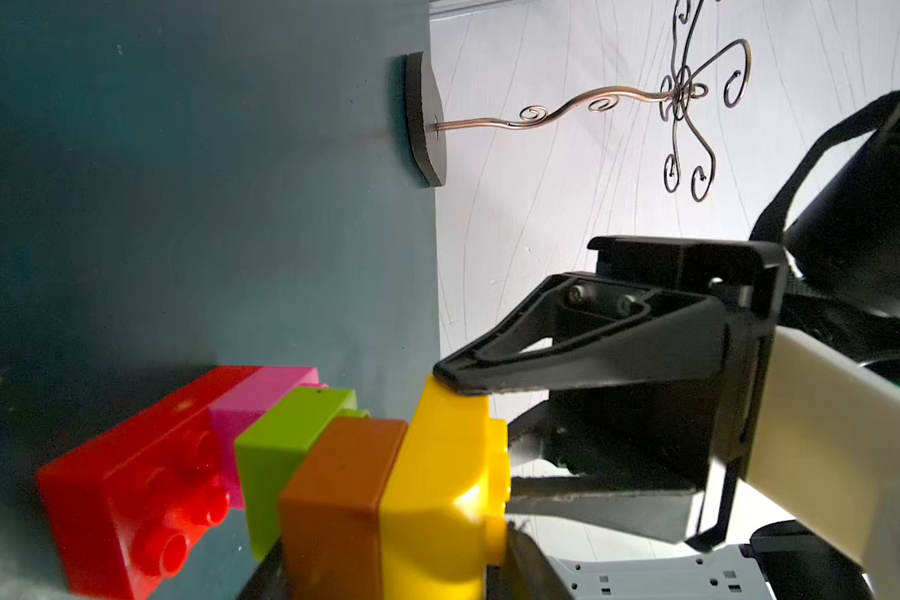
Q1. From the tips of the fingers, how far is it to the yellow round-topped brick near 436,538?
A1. 3.2 centimetres

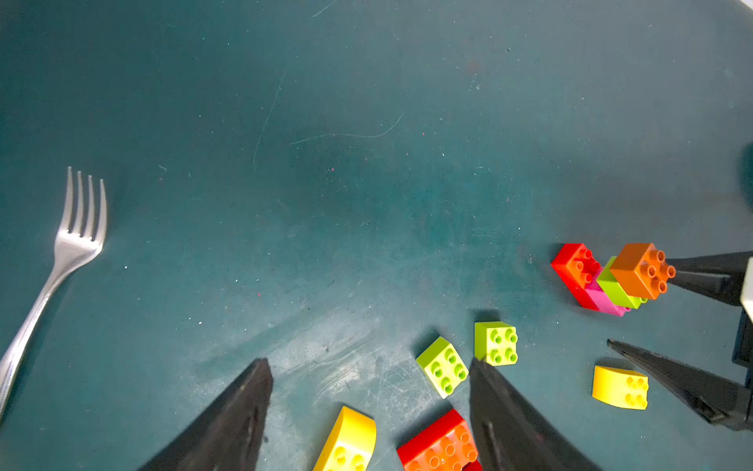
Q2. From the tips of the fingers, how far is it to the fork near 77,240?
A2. 22.4 centimetres

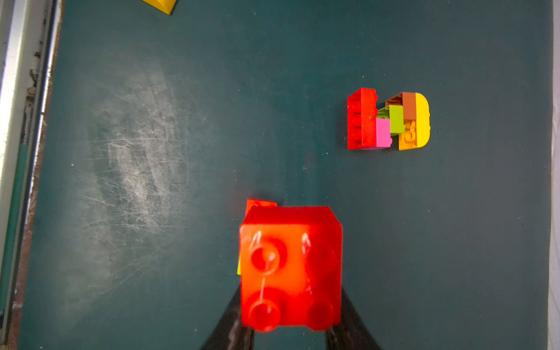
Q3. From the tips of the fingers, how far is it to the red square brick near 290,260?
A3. 3.8 centimetres

